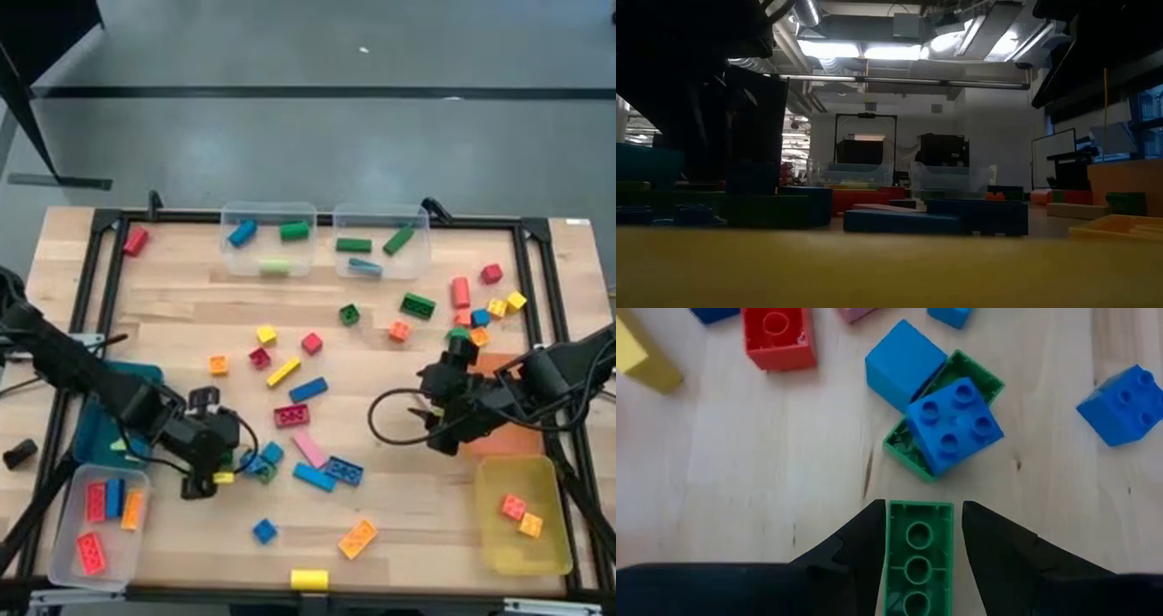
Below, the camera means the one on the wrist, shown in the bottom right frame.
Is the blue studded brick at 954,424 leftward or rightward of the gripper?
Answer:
Right.
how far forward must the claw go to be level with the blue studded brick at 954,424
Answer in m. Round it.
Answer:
0.02 m.
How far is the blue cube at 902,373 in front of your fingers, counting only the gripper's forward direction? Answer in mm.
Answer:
44 mm.
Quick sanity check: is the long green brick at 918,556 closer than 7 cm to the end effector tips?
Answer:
Yes.
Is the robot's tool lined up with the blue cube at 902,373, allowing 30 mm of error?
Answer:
No.
